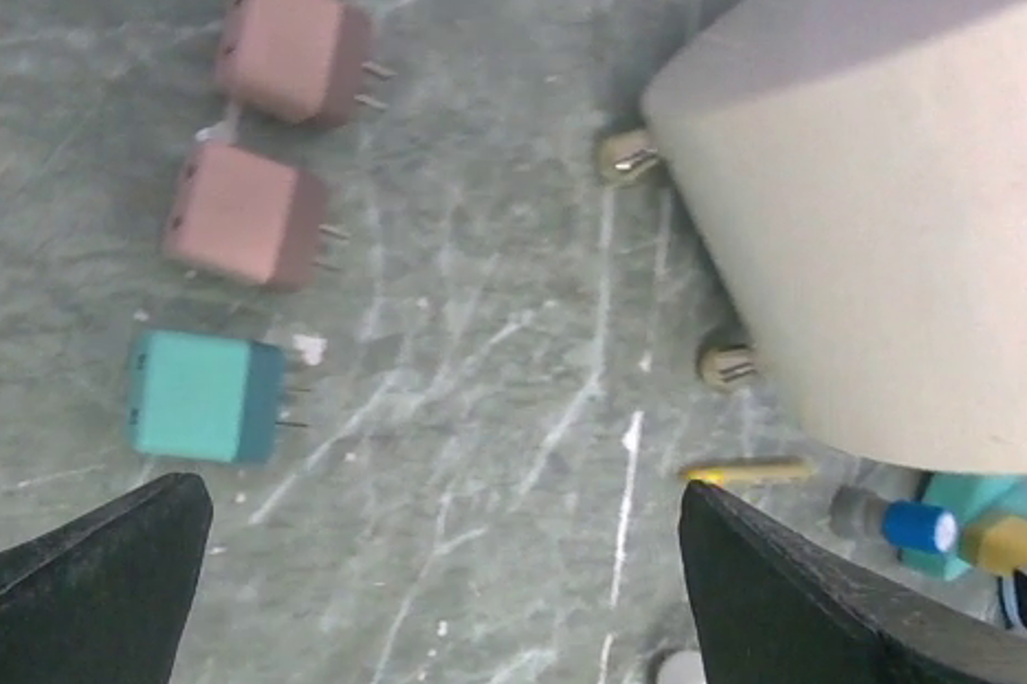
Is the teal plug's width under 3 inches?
Yes.
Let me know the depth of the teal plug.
11.0 inches.
